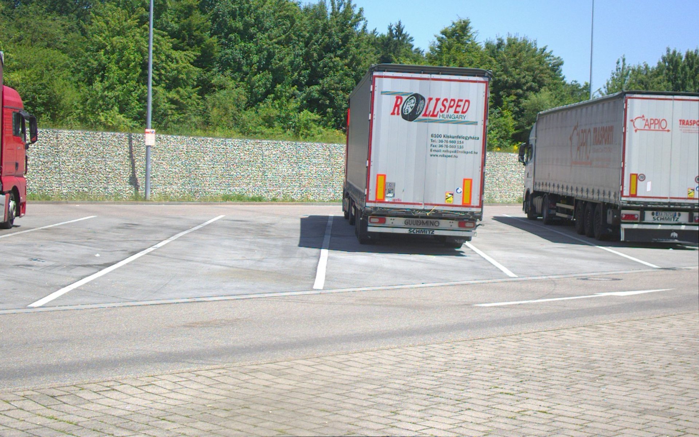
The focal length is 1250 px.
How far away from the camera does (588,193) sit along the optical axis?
37.6 m

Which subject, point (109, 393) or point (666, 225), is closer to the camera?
point (109, 393)

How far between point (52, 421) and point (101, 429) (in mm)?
380

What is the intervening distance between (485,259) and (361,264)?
3948mm

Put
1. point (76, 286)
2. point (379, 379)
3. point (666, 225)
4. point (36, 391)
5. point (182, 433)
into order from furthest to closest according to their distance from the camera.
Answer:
point (666, 225), point (76, 286), point (379, 379), point (36, 391), point (182, 433)

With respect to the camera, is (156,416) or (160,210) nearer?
(156,416)

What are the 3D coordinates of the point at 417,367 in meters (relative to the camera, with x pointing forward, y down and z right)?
(9.74, 1.19, 0.55)

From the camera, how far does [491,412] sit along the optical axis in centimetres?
798

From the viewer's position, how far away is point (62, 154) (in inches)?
1806

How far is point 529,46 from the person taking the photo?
7288 cm

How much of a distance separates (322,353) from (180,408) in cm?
358

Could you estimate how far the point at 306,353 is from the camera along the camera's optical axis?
37.6 feet

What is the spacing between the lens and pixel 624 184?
3273cm

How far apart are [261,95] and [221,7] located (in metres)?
4.71

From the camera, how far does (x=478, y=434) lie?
734cm

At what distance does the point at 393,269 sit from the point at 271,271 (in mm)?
2608

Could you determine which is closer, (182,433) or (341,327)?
(182,433)

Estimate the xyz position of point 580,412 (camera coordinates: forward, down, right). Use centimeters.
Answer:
(807, 127, 151)

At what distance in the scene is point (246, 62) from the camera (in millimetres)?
56281

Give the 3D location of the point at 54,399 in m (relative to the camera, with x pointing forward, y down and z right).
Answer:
(7.88, 1.17, -1.85)

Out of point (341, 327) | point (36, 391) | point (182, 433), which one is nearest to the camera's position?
point (182, 433)

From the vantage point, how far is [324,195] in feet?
180

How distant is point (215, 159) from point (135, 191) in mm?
4250
